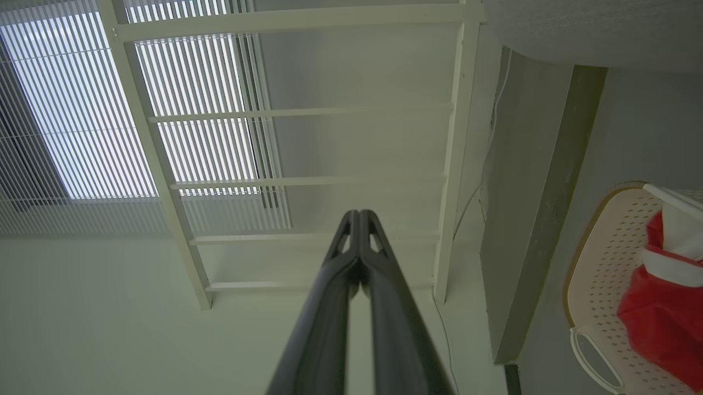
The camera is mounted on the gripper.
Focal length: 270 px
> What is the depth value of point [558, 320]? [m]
0.692 m.
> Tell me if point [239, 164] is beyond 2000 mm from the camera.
No.
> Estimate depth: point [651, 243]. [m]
0.392 m.
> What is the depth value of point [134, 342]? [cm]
99.7 cm.
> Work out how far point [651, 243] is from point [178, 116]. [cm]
112.0 cm.
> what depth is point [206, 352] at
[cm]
97.6 cm.
